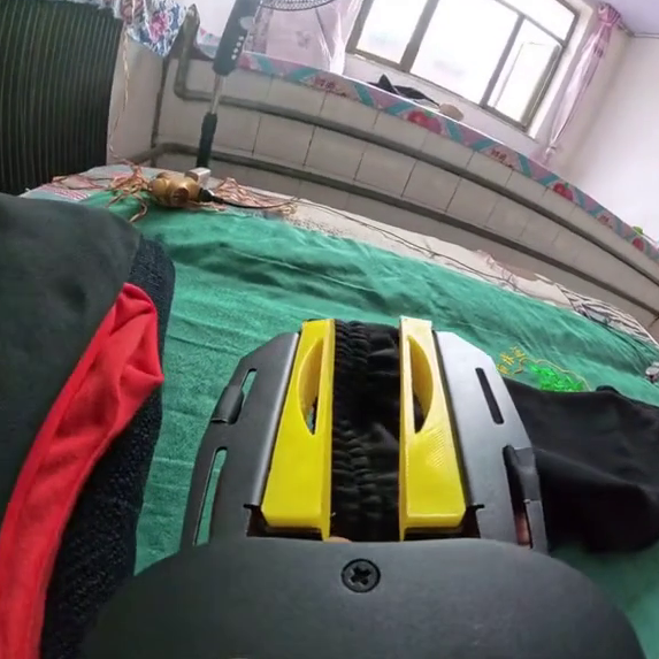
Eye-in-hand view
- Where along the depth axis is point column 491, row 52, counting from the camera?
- 97.8 inches
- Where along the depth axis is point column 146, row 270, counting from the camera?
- 10.2 inches
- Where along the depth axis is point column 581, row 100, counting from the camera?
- 95.1 inches
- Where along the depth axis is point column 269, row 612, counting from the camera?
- 1.6 inches
